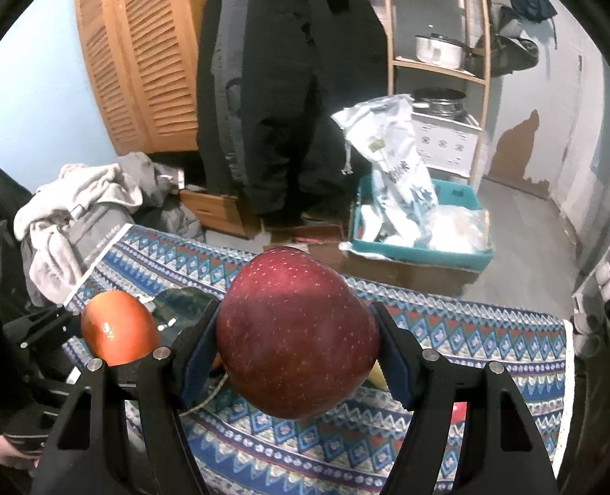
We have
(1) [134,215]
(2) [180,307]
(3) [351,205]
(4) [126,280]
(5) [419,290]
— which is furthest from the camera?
(1) [134,215]

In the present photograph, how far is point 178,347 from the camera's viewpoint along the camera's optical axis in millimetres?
75

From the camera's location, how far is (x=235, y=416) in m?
0.27

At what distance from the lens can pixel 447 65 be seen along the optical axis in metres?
0.46

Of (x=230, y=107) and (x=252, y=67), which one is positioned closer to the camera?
(x=252, y=67)

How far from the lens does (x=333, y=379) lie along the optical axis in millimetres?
71

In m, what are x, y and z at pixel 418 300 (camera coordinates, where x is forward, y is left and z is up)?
(0.371, -0.187, -0.088)

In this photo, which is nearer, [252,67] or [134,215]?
[252,67]

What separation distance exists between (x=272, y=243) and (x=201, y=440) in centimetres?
71.9

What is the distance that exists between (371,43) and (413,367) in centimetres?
72.3

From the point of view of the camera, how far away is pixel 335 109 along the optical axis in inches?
19.59

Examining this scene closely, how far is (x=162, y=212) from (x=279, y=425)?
36.09 inches

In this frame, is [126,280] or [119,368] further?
[126,280]

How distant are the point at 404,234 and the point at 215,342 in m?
0.53

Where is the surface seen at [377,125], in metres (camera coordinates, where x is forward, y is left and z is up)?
(0.472, -0.158, 0.262)

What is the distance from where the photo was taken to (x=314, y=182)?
2.172 ft

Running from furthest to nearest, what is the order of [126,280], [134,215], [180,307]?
[134,215] > [126,280] > [180,307]

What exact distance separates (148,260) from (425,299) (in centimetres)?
59.2

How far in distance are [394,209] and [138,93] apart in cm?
96.9

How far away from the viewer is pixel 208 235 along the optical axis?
3.557ft

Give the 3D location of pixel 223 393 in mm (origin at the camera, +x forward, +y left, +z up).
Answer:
(295, 114, -211)

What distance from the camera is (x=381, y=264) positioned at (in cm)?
54.3

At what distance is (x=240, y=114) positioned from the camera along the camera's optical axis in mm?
507
